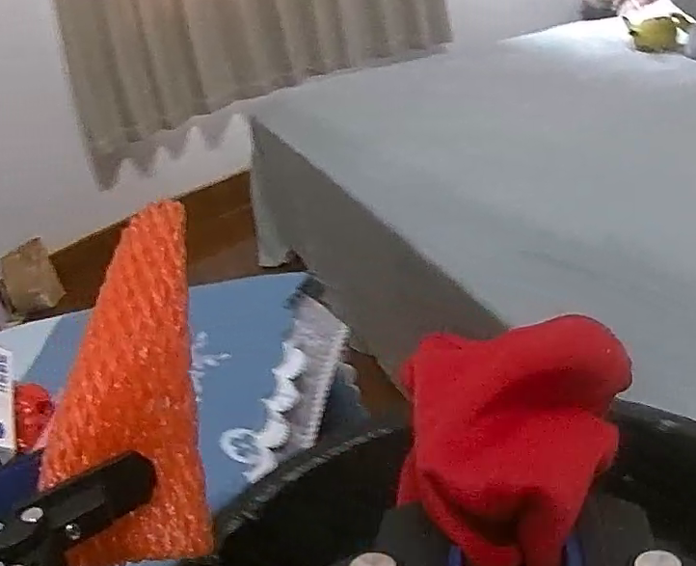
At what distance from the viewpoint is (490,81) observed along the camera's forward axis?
4.441 ft

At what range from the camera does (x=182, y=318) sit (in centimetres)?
20.0

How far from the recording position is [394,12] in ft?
7.34

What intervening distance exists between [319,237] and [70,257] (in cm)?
142.5

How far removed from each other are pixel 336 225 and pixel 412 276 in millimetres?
369

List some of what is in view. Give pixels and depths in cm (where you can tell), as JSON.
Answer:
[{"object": "grey bed", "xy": [656, 186], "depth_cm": 63.6}, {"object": "net", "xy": [136, 369]}]

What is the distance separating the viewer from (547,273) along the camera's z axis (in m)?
0.56

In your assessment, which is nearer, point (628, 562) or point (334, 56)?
point (628, 562)

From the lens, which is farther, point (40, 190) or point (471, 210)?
point (40, 190)

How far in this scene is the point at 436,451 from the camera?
9.4cm

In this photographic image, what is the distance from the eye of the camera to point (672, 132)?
2.621 feet

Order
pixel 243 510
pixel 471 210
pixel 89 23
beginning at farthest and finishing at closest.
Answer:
pixel 89 23 → pixel 471 210 → pixel 243 510

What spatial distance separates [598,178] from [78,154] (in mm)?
2036

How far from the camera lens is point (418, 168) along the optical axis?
2.953 ft

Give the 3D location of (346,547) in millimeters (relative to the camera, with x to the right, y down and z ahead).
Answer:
(-8, 154, 328)

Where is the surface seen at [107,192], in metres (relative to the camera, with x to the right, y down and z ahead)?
(-0.988, -0.355, 2.234)

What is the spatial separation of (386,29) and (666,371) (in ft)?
7.06

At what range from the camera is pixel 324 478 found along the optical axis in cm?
32.6
